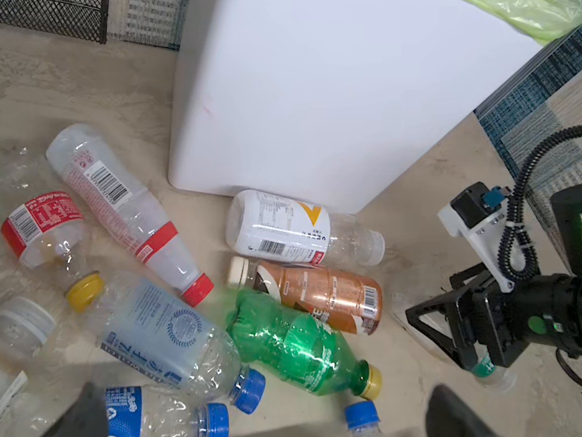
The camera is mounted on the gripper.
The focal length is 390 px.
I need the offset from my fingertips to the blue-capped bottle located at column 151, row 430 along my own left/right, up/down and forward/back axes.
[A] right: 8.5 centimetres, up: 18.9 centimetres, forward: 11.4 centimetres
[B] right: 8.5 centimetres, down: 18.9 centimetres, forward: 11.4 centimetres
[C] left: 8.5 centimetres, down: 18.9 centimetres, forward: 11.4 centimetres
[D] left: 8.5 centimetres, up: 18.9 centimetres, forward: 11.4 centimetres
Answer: C
